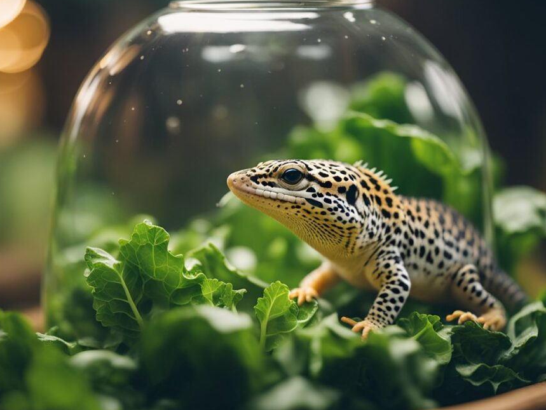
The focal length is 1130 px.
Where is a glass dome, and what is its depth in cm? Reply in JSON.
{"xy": [245, 120], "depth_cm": 38.6}
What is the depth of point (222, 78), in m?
0.36
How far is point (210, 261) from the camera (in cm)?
33.5
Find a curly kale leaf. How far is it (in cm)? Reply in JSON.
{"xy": [149, 282], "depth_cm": 30.6}
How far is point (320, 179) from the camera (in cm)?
31.3
